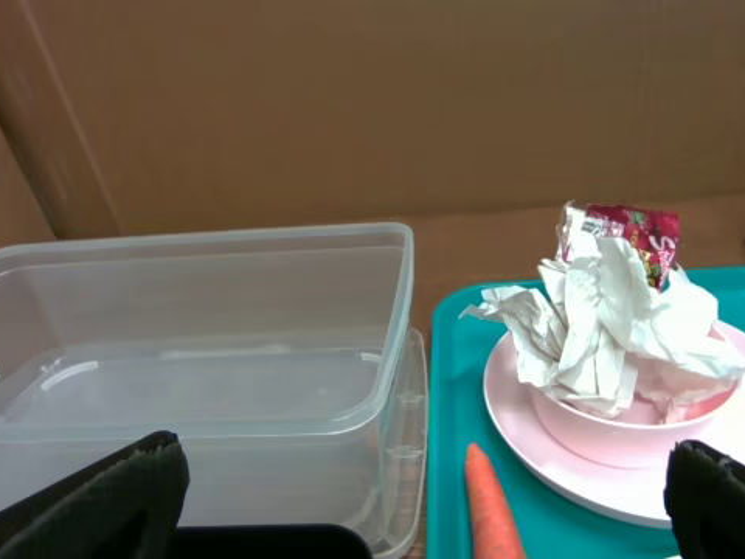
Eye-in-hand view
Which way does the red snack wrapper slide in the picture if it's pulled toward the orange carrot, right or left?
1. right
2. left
2

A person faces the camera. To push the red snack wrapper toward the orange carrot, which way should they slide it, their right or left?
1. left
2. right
2

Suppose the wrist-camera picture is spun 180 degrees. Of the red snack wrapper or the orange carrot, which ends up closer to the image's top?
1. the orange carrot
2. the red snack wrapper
1

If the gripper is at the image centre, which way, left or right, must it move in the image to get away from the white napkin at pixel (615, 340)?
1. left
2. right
1

